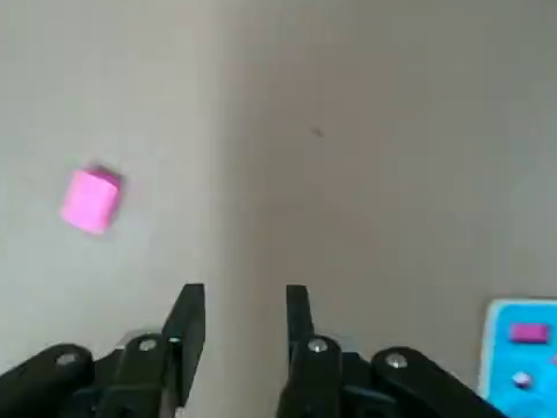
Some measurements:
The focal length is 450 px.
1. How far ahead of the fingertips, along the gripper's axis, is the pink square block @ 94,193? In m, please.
0.113 m
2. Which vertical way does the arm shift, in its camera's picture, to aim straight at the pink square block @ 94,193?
Up
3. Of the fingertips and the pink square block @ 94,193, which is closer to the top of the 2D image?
The pink square block @ 94,193
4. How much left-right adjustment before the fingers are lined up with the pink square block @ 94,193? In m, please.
Left by 0.098 m
